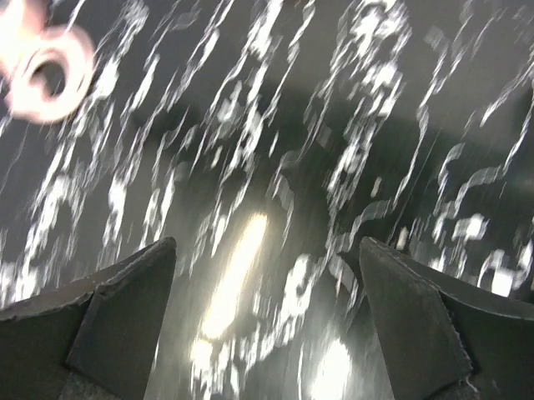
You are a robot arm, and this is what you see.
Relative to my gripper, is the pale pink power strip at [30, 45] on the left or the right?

left

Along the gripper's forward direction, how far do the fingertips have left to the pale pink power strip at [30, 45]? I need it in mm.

322

